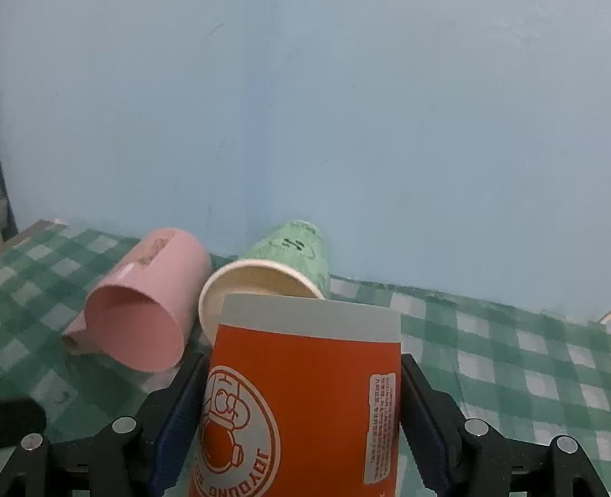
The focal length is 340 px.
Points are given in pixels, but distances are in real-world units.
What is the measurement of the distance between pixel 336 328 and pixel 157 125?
1.057ft

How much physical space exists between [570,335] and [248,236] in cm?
37.2

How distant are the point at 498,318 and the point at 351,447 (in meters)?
0.292

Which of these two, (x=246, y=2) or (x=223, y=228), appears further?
(x=223, y=228)

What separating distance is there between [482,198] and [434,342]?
13.7 centimetres

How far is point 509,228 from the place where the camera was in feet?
0.918

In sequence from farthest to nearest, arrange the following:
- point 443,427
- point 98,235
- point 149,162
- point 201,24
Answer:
1. point 98,235
2. point 149,162
3. point 201,24
4. point 443,427

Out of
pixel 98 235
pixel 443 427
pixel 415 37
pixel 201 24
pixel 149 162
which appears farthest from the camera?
pixel 98 235

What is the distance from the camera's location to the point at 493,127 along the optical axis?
24.7 cm

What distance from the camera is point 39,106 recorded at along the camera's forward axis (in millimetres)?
336

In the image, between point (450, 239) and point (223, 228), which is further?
point (223, 228)

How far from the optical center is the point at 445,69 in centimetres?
23.8

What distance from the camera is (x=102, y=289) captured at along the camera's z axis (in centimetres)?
18.2

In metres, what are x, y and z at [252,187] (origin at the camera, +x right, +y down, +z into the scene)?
(-0.052, -0.060, 0.324)

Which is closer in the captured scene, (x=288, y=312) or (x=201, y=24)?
(x=288, y=312)

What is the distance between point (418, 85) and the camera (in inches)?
9.85

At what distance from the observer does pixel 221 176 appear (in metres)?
0.326

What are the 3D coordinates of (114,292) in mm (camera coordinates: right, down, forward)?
(-128, 27, 198)

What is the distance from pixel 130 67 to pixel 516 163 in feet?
1.302

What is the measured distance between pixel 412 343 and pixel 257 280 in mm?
143

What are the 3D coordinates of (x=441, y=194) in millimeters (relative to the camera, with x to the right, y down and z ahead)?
(122, -50, 285)

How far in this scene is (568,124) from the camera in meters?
0.222

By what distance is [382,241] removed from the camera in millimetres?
318
